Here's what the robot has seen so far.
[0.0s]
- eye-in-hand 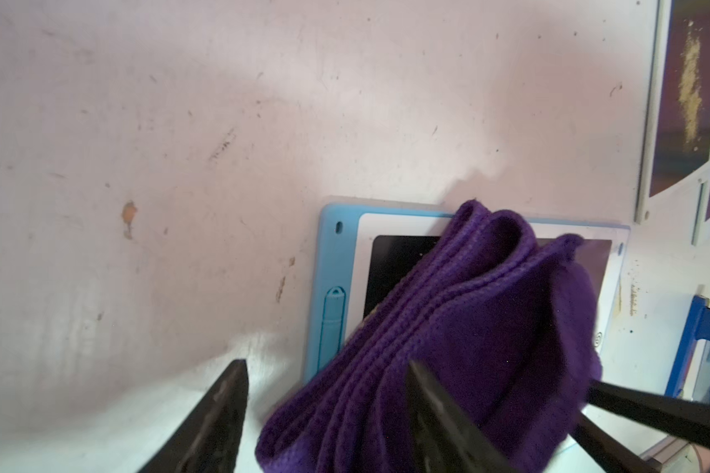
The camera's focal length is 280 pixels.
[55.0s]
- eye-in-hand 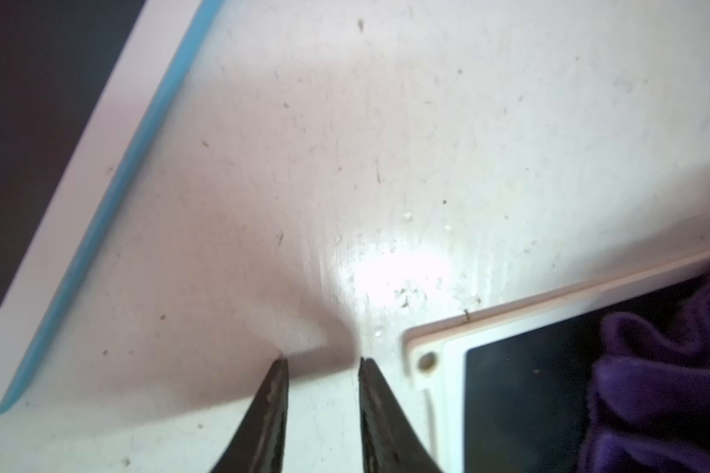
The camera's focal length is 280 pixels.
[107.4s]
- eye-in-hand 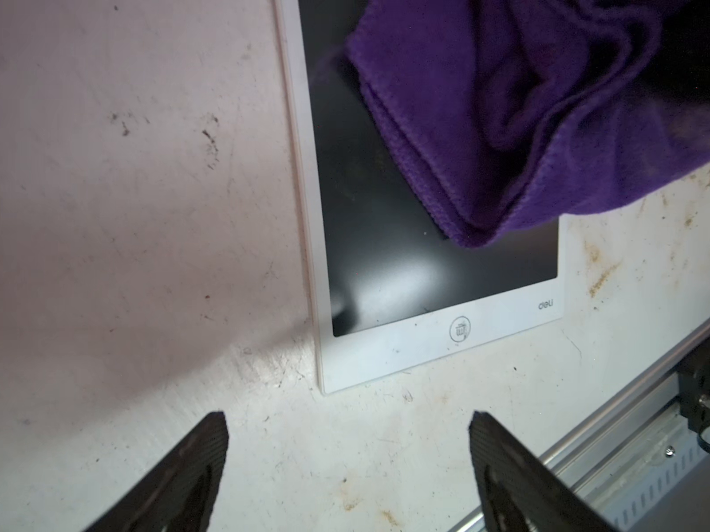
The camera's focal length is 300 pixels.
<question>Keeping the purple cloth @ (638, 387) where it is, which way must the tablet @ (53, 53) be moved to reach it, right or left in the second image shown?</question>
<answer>Right</answer>
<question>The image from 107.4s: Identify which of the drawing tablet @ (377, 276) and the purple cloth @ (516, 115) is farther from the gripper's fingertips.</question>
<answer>The purple cloth</answer>
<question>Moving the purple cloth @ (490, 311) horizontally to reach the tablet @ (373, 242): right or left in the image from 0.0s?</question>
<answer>Left</answer>
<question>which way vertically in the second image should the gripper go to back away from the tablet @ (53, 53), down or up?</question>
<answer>Down</answer>
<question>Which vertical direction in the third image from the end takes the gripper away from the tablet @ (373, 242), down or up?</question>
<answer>Down</answer>
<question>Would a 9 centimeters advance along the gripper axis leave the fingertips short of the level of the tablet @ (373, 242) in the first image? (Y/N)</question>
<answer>N</answer>
